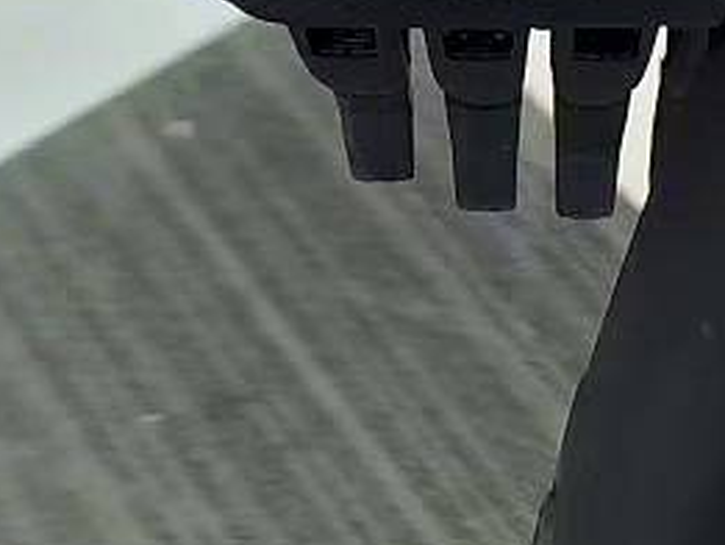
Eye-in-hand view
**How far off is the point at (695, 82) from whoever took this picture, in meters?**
0.070 meters

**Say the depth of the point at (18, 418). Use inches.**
25.8 inches

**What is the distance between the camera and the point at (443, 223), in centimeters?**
64.0 centimeters

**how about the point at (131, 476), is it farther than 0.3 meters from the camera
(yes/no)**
yes

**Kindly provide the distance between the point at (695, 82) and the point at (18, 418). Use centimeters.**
64.8 centimeters

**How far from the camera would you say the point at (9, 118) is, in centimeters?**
69.5 centimeters

